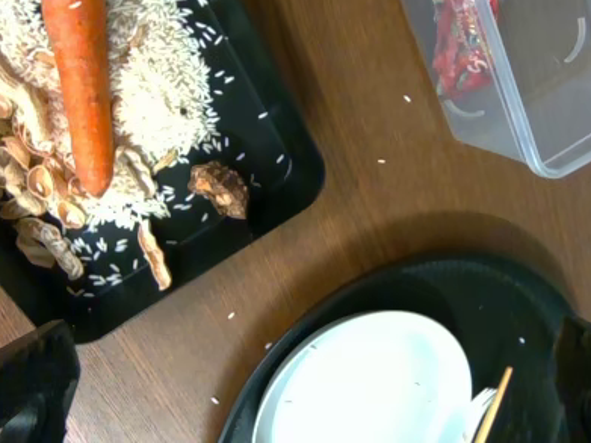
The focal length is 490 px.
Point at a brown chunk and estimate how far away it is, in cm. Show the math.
Position in the image: (218, 185)
Edges: (194, 167), (247, 207)
Apparent size = sqrt((247 - 194)**2 + (207 - 167)**2) = 66 px
Physical size ~ 4.2 cm
Distance = focal length * physical size / apparent size = 490 * 4.2 / 66 = 31.2 cm
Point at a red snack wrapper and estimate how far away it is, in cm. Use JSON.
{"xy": [460, 64], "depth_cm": 31.5}
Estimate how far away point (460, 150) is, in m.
0.387
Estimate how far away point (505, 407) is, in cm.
45.1
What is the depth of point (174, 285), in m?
0.303
